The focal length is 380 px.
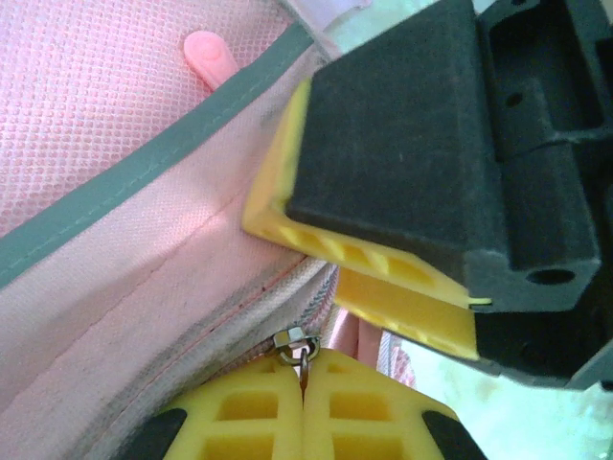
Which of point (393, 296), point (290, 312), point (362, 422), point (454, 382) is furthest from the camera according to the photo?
point (454, 382)

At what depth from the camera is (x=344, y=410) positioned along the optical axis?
0.07 m

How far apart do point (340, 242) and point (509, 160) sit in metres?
0.03

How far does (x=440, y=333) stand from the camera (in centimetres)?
10.8

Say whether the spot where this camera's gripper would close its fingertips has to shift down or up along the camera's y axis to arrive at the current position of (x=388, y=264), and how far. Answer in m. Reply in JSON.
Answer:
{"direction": "up", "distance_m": 0.029}

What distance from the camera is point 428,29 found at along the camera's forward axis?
7.3 centimetres

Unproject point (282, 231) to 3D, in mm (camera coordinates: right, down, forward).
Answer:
(-4, 0, 78)

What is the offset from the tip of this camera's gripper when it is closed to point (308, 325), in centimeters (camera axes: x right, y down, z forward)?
(0.1, -1.1, 0.1)

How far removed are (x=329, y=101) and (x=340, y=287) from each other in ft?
0.22

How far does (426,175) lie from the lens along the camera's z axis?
58 millimetres

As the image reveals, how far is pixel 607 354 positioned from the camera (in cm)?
6.8

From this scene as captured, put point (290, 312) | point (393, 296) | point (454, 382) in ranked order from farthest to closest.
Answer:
point (454, 382)
point (393, 296)
point (290, 312)

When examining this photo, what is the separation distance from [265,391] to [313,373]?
11 millimetres

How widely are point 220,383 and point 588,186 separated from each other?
75 mm

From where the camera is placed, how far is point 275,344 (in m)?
0.09

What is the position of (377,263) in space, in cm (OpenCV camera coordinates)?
(1.4, 0.5, 6.9)

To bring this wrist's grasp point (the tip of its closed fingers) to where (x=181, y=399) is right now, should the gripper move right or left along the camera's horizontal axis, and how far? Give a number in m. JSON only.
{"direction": "left", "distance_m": 0.022}

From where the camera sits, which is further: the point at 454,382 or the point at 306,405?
the point at 454,382

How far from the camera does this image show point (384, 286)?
0.12m

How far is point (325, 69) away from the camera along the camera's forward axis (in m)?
0.08

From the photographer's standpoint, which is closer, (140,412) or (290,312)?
(140,412)

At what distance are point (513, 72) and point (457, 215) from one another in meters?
0.04

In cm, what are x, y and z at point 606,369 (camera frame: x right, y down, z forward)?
(6.2, 2.7, 7.5)

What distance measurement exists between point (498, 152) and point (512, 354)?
0.06m

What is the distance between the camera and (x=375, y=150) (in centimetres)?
6.5

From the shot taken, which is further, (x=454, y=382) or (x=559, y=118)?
(x=454, y=382)

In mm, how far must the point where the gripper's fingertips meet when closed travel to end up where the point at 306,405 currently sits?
28
